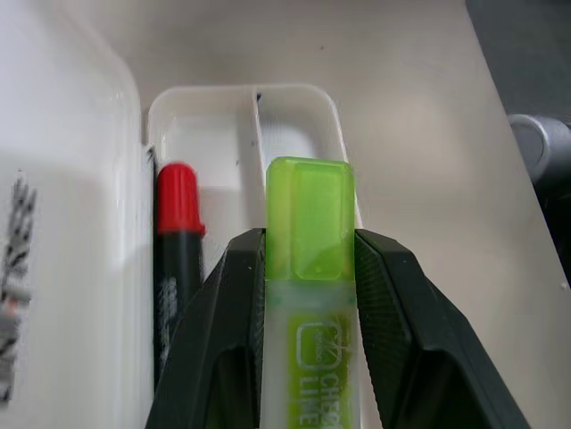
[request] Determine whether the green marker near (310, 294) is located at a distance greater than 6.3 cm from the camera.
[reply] yes
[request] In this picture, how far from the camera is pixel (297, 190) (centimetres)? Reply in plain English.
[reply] Pixel (297, 190) has a depth from the camera of 9.4 cm.
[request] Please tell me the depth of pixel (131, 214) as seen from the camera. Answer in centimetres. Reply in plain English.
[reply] The camera's distance to pixel (131, 214) comes out to 13.8 cm.
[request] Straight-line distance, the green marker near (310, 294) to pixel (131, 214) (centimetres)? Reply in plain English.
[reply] In the real scene, the green marker near (310, 294) and pixel (131, 214) are separated by 8.7 cm, point to point.
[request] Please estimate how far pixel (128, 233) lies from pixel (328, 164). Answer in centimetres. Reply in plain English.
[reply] The distance from pixel (128, 233) to pixel (328, 164) is 8.4 cm.
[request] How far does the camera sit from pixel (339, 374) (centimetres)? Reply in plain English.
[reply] From the lens, pixel (339, 374) is about 8.4 cm away.
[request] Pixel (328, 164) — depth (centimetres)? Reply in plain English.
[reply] In this image, the depth of pixel (328, 164) is roughly 9.8 cm.
